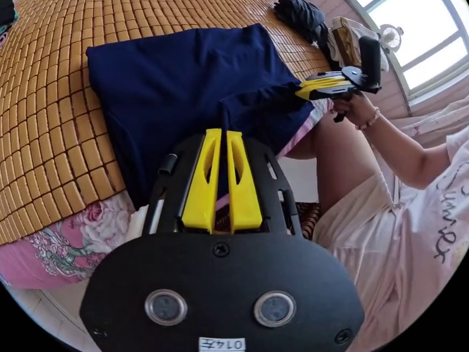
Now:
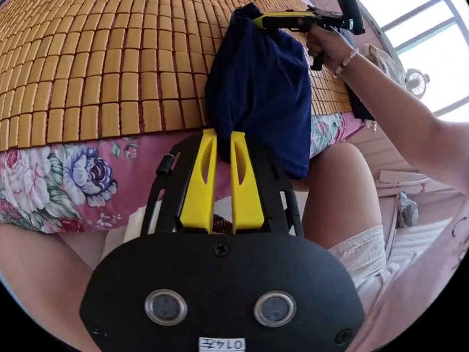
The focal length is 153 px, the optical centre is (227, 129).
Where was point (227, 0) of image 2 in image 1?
[214, 13]
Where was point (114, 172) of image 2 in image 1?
hidden
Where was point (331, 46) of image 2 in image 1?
moved
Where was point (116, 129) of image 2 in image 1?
hidden
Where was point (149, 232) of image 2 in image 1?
on the gripper
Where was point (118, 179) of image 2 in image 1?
hidden
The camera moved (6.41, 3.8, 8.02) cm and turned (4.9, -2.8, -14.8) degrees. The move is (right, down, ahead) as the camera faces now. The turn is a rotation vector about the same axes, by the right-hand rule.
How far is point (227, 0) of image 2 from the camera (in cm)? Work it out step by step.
In image 1: (214, 13)
Lens distortion: too large to triangulate
Depth ≈ 32.0 cm
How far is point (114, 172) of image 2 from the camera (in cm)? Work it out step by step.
In image 1: hidden, so can't triangulate
Depth ≈ 13.6 cm
